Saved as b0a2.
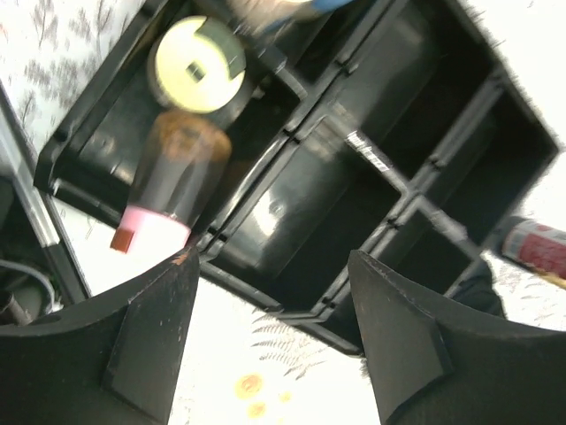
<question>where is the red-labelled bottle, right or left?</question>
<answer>left</answer>
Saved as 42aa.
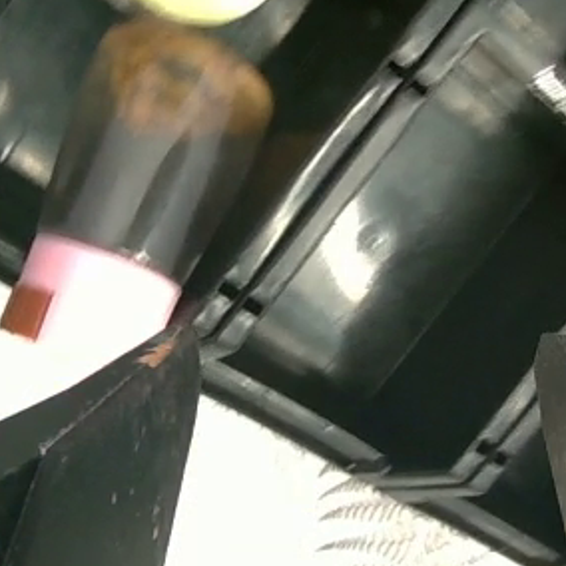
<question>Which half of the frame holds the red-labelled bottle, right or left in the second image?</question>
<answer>left</answer>
